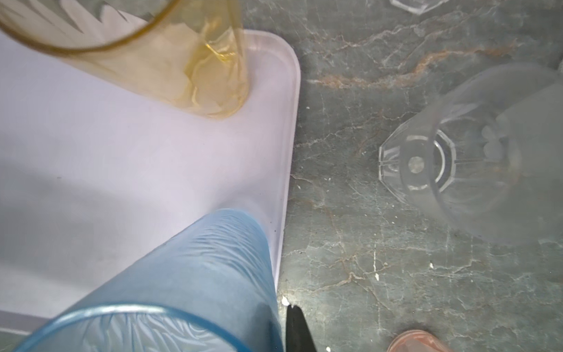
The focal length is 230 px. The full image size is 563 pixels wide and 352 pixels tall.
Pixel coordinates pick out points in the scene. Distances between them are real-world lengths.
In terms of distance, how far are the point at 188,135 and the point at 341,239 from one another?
0.162 metres

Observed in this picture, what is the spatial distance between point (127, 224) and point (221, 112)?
0.130m

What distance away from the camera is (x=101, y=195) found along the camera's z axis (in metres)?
0.209

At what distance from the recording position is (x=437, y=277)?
21.0 centimetres

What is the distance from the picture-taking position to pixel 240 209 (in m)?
0.208

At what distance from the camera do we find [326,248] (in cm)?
21.0

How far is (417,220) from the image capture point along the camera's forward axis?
0.209 meters

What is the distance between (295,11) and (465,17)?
0.144m

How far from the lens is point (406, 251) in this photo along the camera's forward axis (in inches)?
8.25

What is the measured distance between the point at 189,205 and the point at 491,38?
0.961 ft

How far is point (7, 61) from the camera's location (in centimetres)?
20.8

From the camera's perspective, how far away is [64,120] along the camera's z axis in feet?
0.684

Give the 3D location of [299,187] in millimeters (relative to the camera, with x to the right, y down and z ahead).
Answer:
(16, 10, 210)

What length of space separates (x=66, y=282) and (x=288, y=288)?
210 mm

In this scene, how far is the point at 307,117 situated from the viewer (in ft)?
0.687

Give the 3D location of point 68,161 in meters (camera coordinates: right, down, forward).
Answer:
(-0.197, -0.012, 0.209)

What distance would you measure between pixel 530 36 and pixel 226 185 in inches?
11.18

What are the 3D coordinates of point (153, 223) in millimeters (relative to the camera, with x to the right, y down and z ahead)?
(-118, 41, 209)
